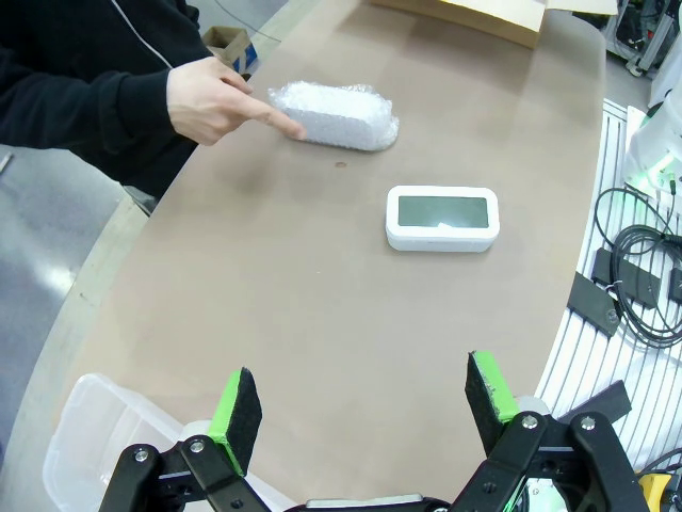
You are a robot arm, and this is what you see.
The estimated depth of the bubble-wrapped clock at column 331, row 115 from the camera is 48.1 centimetres.
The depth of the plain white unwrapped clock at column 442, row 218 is 44.4 centimetres.
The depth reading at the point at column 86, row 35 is 40.5 centimetres.
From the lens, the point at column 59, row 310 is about 150.8 centimetres away.
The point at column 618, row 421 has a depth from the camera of 48.8 centimetres.
